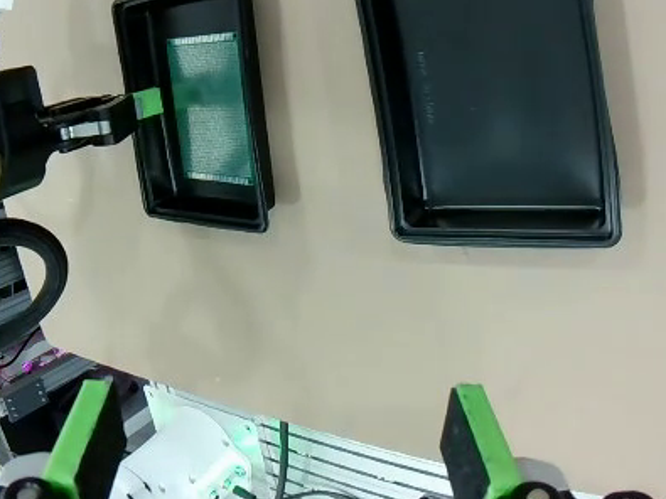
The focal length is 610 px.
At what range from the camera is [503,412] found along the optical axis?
16.24 inches

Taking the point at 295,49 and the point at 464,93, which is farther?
the point at 295,49

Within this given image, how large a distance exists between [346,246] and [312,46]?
0.476 feet

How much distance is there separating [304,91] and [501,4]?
0.504 feet

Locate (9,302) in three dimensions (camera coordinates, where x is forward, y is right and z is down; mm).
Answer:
(1701, -1010, 175)

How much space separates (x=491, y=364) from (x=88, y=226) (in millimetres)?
446

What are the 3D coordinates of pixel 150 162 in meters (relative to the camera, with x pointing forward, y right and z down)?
(0.491, -0.154, -0.073)

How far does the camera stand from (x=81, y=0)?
19.88 inches

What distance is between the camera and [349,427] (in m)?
0.502

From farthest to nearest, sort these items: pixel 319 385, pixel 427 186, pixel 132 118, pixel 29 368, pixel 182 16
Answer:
pixel 29 368, pixel 319 385, pixel 182 16, pixel 132 118, pixel 427 186

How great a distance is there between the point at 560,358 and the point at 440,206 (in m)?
0.128

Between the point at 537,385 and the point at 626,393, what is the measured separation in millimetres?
63

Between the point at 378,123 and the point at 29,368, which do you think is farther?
the point at 29,368

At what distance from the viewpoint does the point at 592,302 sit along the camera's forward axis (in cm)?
35.0

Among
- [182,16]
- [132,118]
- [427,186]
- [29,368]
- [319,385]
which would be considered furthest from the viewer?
[29,368]

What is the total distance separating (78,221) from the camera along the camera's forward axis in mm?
628

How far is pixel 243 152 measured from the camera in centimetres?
46.0

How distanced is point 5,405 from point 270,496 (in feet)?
4.043

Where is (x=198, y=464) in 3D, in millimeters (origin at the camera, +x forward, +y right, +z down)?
(784, -181, 298)

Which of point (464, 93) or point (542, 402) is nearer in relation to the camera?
point (464, 93)

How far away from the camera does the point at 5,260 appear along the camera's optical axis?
2.133 m

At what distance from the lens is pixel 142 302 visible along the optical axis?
60.8 cm

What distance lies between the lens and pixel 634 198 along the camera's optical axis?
1.034ft
